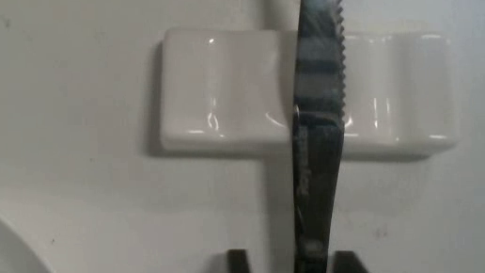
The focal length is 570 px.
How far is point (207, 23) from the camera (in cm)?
20.8
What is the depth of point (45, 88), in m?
0.20
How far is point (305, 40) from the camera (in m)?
0.19
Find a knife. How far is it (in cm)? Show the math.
Location: (318, 127)
Endpoints: (293, 166), (338, 166)
Span in pixels = 338 − 293 = 45 px
Real span ≈ 1.5 cm
Distance = focal length × real span ÷ span in pixels = 570 × 1.5 ÷ 45 = 19.0 cm
